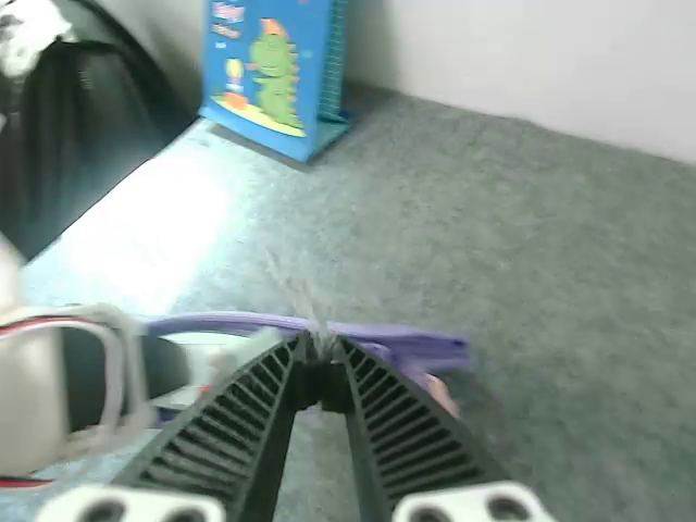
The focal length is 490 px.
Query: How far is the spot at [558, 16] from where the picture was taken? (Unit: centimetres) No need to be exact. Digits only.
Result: 40
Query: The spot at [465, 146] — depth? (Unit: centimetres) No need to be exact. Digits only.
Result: 49
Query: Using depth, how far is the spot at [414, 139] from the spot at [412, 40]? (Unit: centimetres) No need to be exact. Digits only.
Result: 10
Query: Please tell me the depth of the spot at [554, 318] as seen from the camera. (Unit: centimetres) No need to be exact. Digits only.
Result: 36
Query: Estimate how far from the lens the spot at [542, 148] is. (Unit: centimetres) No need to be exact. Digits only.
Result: 46
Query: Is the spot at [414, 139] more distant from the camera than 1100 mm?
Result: No
